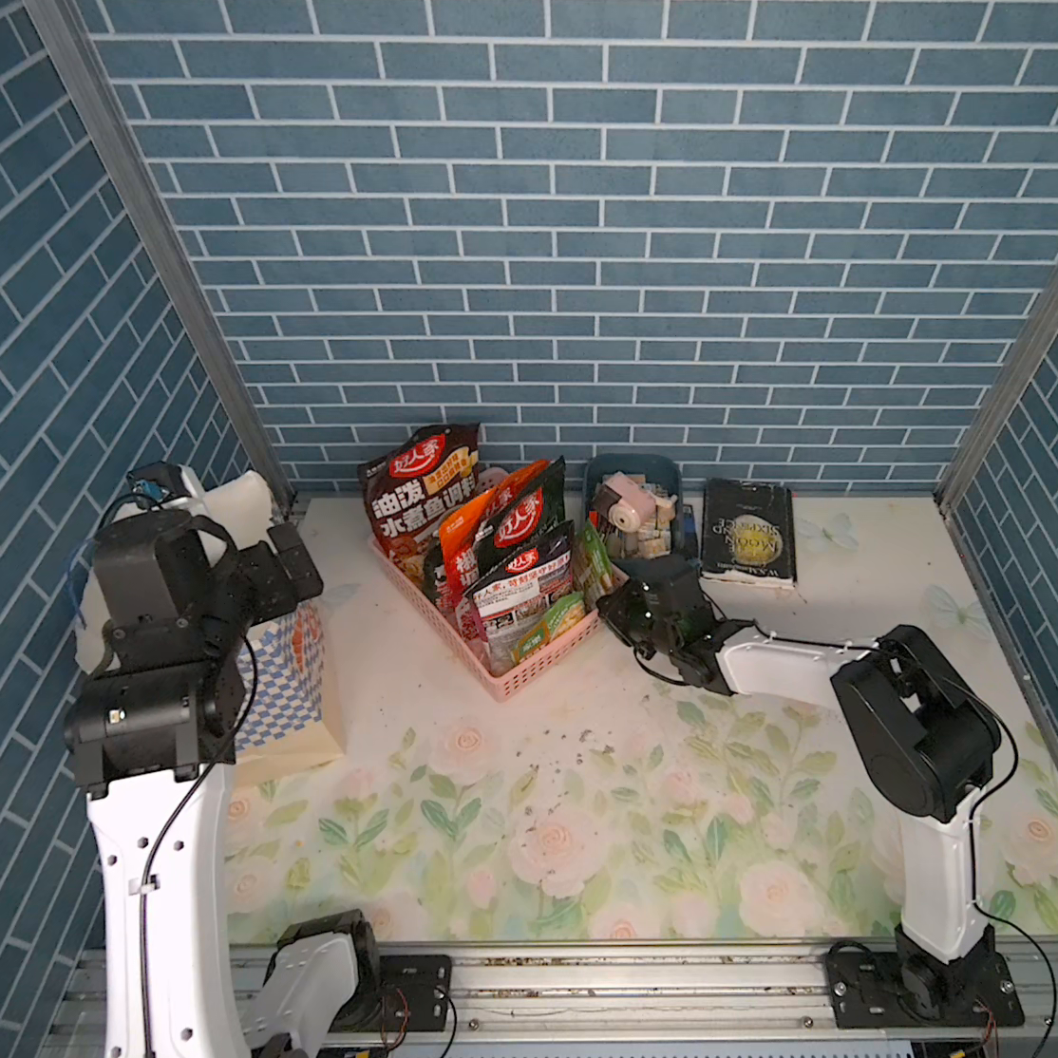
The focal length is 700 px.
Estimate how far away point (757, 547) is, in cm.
114.7
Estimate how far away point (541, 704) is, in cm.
98.2
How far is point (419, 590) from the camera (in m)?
0.999
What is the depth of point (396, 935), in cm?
79.1
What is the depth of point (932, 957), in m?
0.646
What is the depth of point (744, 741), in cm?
94.1
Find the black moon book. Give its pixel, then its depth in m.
(747, 526), 1.168 m
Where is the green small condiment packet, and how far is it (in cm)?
(557, 615), 93.2 cm
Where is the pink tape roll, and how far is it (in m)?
(634, 508), 1.113 m
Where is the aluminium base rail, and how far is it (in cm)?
(1051, 1019), 69.4 cm
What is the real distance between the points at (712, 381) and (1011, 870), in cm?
76.6
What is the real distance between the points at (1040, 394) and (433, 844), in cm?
106.3
